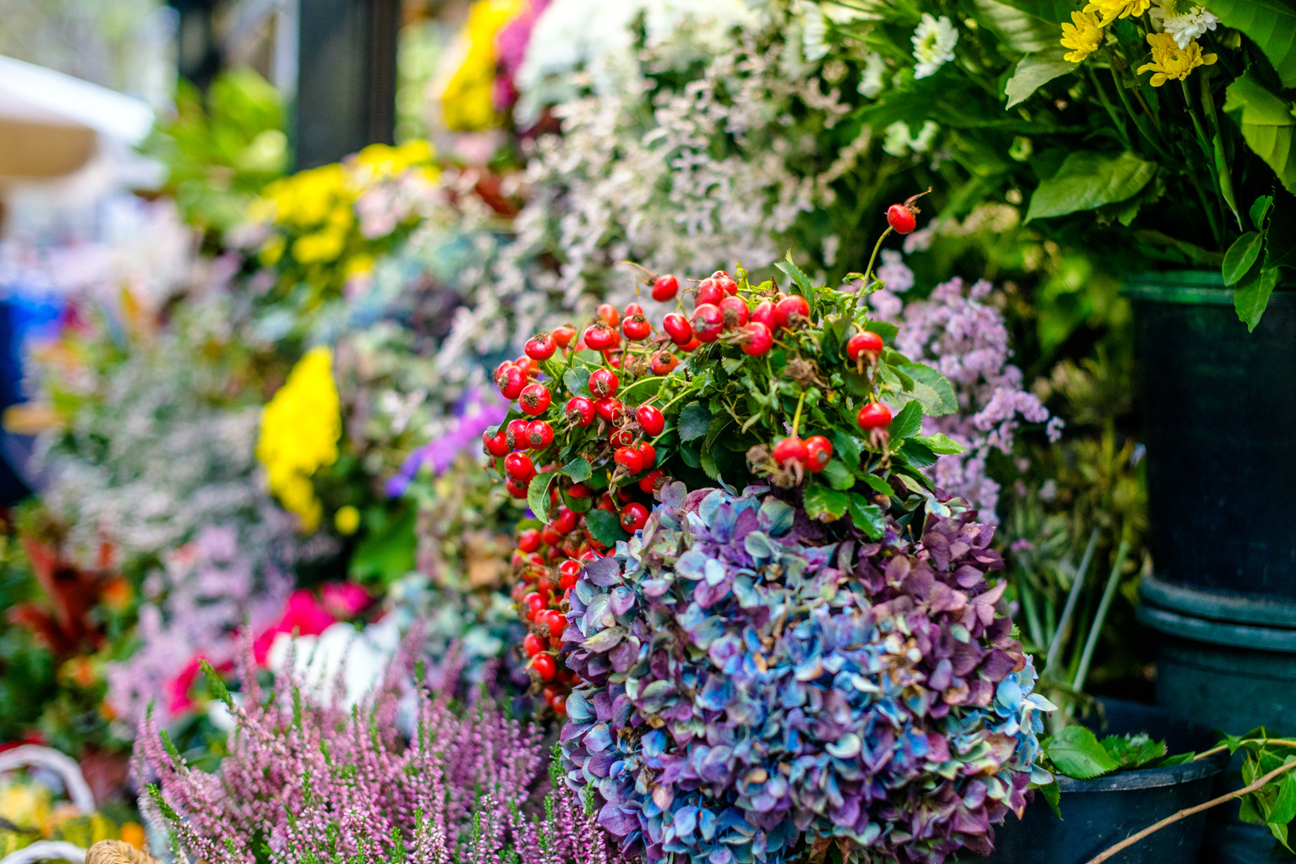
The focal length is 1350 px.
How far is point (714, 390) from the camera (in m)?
0.723
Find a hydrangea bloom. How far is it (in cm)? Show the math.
Location: (796, 690)
Endpoints: (569, 664), (1044, 707)
Size in the image = √((1044 - 569)² + (707 - 664)²) = 477 px
Physical size ≈ 24.6 cm
Depth = focal length · physical size / size in the image = 1350 · 24.6 / 477 = 69.6 cm
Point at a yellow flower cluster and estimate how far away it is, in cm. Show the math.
Location: (301, 434)
Endpoints: (303, 528), (313, 348)
Size in the image = √((313 - 303)² + (528 - 348)²) = 180 px
Physical size ≈ 18.3 cm
Depth = focal length · physical size / size in the image = 1350 · 18.3 / 180 = 137.2 cm
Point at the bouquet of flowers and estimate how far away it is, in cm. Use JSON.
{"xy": [759, 584], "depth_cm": 69.2}
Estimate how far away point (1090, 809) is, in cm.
80.1
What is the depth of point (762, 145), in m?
1.100
